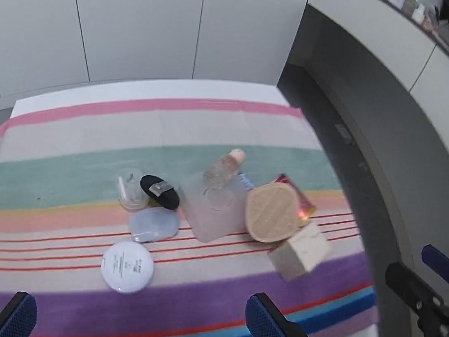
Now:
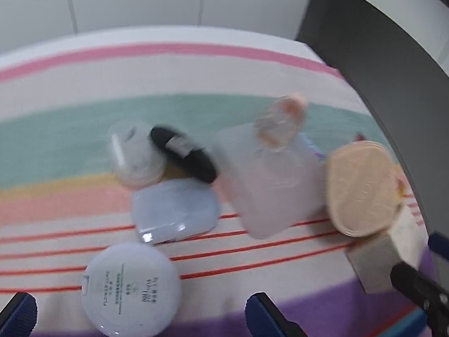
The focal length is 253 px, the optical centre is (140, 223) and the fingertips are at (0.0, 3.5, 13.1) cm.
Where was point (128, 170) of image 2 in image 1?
[128, 201]
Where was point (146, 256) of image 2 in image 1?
[136, 249]
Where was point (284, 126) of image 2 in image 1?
[223, 175]
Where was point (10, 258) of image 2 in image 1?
[55, 249]
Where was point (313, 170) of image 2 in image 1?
[242, 201]
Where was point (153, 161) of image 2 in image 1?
[143, 196]
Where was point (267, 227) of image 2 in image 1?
[206, 235]
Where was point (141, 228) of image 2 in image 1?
[134, 234]
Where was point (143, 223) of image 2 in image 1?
[135, 231]
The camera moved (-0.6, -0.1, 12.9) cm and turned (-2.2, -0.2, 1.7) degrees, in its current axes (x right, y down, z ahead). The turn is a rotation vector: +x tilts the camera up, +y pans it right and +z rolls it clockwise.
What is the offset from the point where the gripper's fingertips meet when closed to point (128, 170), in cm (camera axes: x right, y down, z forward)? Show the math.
In image 1: (128, 201)
Lens distortion: small
Corrected for the turn = (128, 201) rotated by (2.2, 0.2, -1.7) degrees = (128, 192)
Parallax in y = 192 - 170 = 22 px
Pixels from centre = 192 - 223 = -31 px
Depth = (focal length * move down - pixels from centre * move ahead) / parallax = (253 * (-0.1) - (-31) * 12.9) / 22 = (-25.3 - (-399.9)) / 22 = 374.6 / 22 = 17.0 cm
Right of the camera = (x - centre x) * depth / focal length = (128 - 140) * 17.0 / 253 = -0.8 cm
Down from the camera = (y - centre y) * depth / focal length = (170 - 223) * 17.0 / 253 = -3.6 cm
Offset = (right, down, depth) - fingertips = (-0.8, -3.6, 17.0) - (0.0, 3.5, 13.1) = (-0.8, -7.1, 3.9) cm
Would closing now pinch that exact spot? no
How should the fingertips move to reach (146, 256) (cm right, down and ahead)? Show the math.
In image 1: (136, 249)
Lens distortion: small
Corrected for the turn = (136, 249) rotated by (2.2, 0.2, -1.7) degrees = (138, 239)
Parallax in y = 239 - 256 = -17 px
Pixels from centre = 239 - 223 = 16 px
Depth = (focal length * move down - pixels from centre * move ahead) / parallax = (253 * (-0.1) - 16 * 12.9) / (-17) = (-25.3 - 206.4) / (-17) = -231.7 / (-17) = 13.6 cm
Right of the camera = (x - centre x) * depth / focal length = (146 - 140) * 13.6 / 253 = 0.3 cm
Down from the camera = (y - centre y) * depth / focal length = (256 - 223) * 13.6 / 253 = 1.8 cm
Offset = (right, down, depth) - fingertips = (0.3, 1.8, 13.6) - (0.0, 3.5, 13.1) = (0.3, -1.7, 0.5) cm
Would closing now pinch that exact spot? maybe
